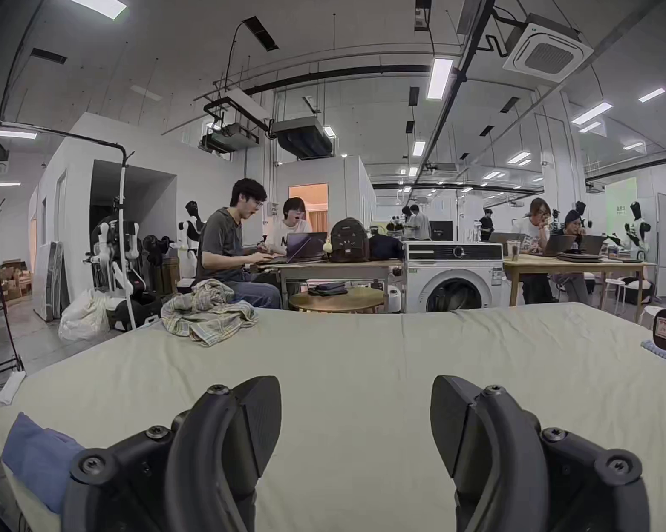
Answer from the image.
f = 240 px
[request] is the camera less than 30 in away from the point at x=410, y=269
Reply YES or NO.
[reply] NO.
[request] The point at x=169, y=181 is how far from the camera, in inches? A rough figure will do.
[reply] About 162 in.
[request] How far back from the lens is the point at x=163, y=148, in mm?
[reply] About 3699 mm.
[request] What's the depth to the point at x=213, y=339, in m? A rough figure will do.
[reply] About 0.67 m.
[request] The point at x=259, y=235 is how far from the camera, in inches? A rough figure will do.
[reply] About 234 in.
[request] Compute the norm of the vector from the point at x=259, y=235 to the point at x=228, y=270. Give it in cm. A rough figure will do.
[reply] About 468 cm.
